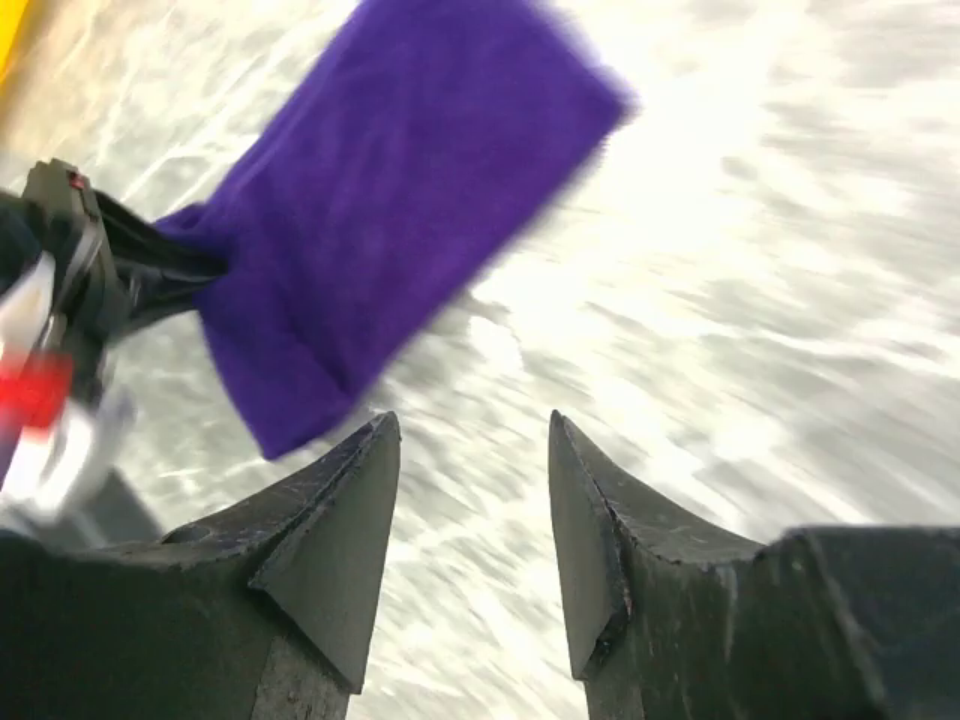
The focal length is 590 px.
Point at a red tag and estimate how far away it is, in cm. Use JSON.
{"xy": [35, 389], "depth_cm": 17.6}
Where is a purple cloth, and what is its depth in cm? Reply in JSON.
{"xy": [441, 119], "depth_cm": 30.3}
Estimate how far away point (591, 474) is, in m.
0.10
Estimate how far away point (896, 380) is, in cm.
24.5
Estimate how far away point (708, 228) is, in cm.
26.4
